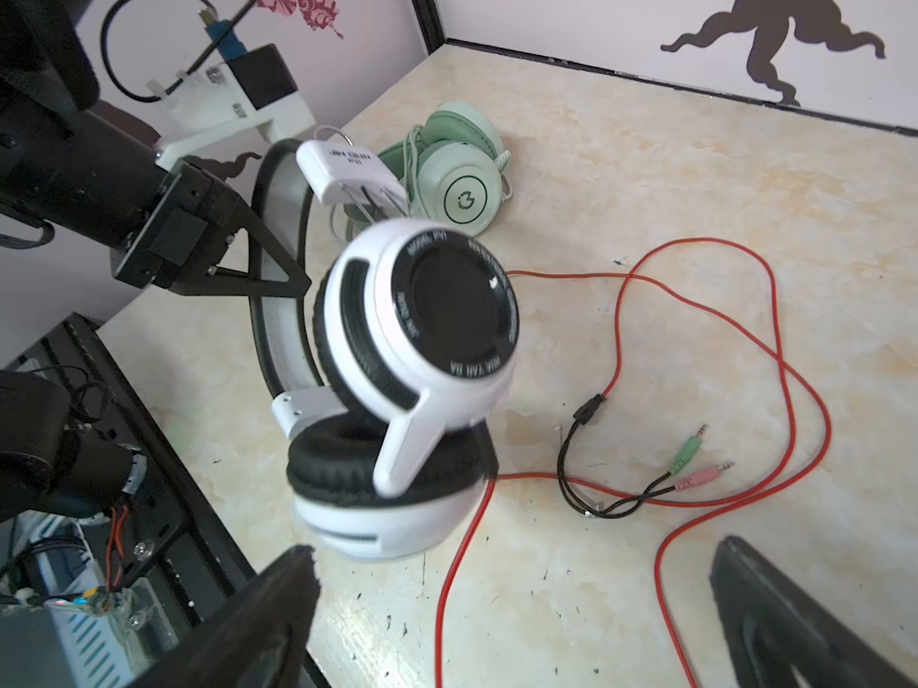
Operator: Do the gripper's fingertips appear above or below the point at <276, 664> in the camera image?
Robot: above
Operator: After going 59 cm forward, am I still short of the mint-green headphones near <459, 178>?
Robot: nope
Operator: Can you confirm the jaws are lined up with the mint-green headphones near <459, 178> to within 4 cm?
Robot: nope
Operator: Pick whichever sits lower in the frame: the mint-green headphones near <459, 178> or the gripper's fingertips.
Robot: the gripper's fingertips
